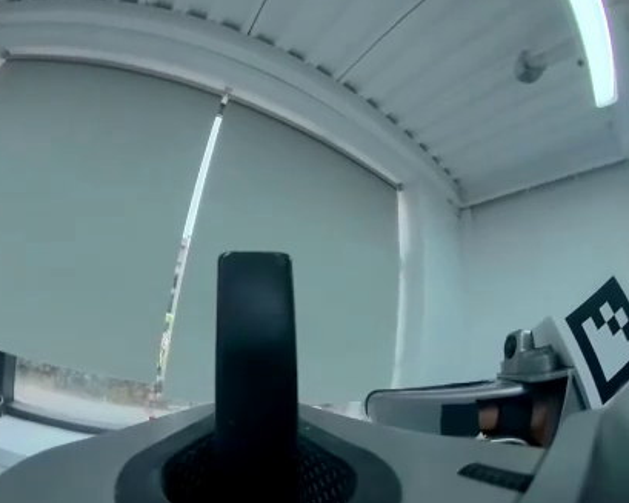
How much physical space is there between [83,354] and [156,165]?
3.523ft

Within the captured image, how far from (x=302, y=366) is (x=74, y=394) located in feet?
4.50

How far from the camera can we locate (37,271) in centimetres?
59.1

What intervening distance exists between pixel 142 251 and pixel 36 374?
952 mm

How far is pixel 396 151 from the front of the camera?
2197 millimetres

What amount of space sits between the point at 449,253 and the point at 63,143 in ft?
10.95

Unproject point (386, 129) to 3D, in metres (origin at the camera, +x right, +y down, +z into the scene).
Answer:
(0.658, -1.053, 2.015)

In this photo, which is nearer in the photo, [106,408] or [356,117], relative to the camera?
[106,408]

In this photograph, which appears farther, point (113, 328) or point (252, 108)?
point (252, 108)

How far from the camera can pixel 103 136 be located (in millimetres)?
911

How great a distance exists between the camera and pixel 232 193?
1325 mm

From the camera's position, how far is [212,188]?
1.25 m

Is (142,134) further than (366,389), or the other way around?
(366,389)

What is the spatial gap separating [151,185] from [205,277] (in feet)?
1.94

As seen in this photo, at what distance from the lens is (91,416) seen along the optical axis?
661 millimetres

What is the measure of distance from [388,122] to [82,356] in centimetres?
277.2

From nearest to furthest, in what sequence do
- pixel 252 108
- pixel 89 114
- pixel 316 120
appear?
pixel 89 114 → pixel 252 108 → pixel 316 120

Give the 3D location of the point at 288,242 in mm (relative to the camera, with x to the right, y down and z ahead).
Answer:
(-162, -60, 1485)

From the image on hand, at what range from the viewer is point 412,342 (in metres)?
1.93

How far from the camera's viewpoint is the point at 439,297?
2193 millimetres

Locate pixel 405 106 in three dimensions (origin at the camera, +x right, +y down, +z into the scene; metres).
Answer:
(0.833, -1.252, 1.953)

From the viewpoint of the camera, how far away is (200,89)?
1350 mm

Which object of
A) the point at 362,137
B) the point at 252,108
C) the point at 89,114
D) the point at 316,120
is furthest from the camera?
the point at 362,137
